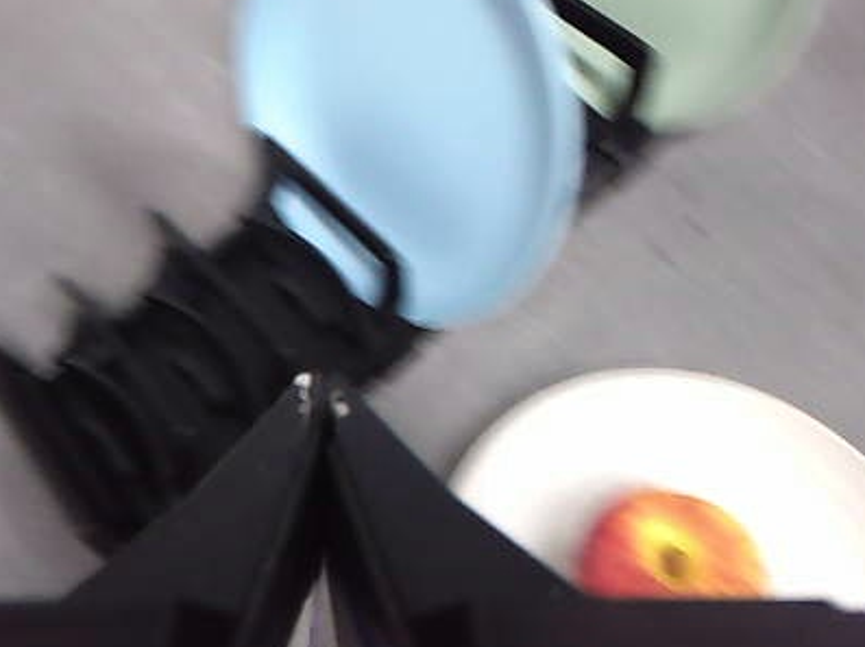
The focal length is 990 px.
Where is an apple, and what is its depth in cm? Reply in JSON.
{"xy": [672, 545], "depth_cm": 36.4}
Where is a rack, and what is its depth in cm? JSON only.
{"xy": [175, 362], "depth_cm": 48.6}
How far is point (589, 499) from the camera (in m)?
0.43
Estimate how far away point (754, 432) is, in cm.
43.0
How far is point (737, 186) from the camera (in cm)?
52.1
